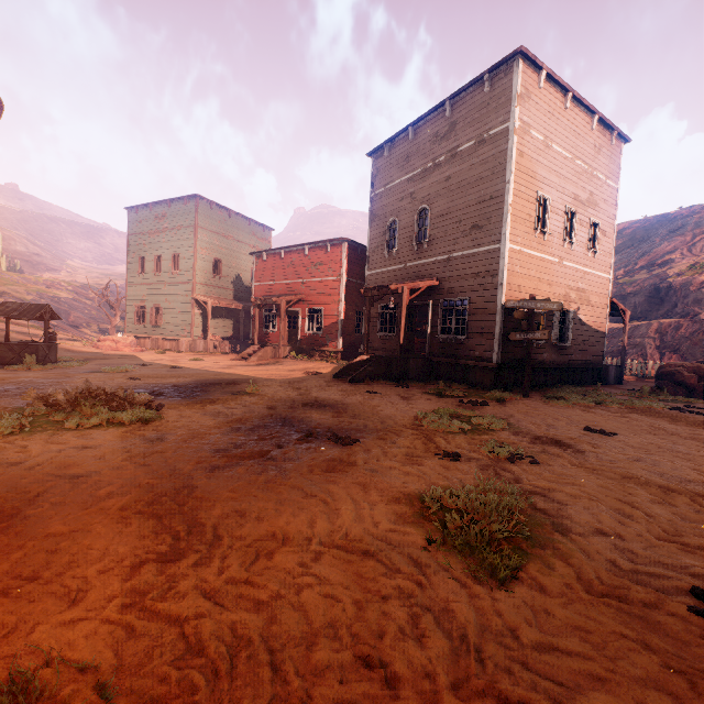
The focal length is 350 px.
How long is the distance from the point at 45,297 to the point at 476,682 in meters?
54.6

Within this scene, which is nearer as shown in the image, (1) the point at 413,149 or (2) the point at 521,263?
(2) the point at 521,263

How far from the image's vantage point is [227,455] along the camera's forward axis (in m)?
4.89

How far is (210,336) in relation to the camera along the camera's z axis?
25.9m

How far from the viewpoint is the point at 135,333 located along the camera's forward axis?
28.3 meters

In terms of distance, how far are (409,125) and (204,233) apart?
55.0ft

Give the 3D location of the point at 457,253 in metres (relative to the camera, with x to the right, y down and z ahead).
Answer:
(4.00, -3.75, 13.41)

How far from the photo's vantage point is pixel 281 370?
1570 cm

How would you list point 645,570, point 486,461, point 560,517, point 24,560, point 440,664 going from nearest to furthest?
1. point 440,664
2. point 24,560
3. point 645,570
4. point 560,517
5. point 486,461

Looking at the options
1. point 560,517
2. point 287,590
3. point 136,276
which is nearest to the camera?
point 287,590

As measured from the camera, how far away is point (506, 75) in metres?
11.8

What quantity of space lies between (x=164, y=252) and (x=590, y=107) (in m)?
26.8

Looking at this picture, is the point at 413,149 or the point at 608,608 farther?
the point at 413,149

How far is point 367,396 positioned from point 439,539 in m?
7.00

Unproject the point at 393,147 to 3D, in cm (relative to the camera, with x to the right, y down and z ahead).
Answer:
(197, -973, 1678)

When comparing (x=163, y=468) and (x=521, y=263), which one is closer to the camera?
(x=163, y=468)

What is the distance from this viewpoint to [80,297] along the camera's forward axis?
47438mm

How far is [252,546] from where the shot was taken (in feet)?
9.39

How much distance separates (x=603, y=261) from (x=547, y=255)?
4.62 m

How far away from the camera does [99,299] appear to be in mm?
49312

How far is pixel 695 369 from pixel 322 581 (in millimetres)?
17517

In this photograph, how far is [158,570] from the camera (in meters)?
2.52

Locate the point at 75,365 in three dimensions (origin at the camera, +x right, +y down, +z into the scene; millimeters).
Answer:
(-10334, 514, 13148)
